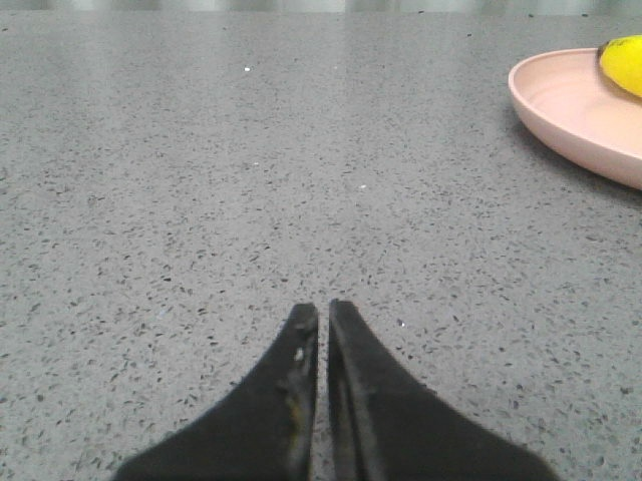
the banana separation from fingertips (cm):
33.5
